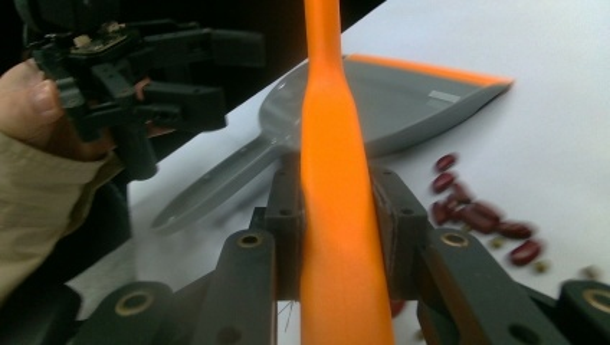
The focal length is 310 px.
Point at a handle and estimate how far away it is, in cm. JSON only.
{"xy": [232, 174], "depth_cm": 21.9}
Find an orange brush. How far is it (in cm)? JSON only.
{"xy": [346, 318], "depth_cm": 6.6}
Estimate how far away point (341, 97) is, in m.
0.10
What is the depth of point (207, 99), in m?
0.15
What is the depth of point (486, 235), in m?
0.15
